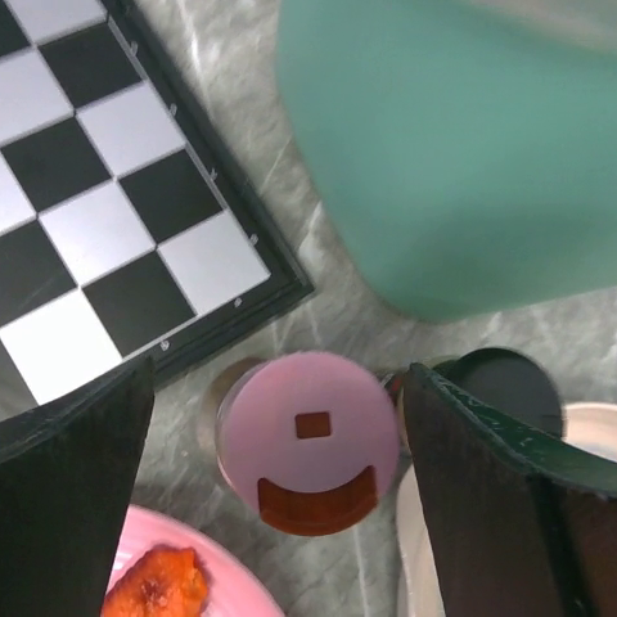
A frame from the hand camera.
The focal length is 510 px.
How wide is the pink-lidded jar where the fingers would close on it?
47 mm
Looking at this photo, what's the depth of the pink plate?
202 mm
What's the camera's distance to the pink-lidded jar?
129 mm
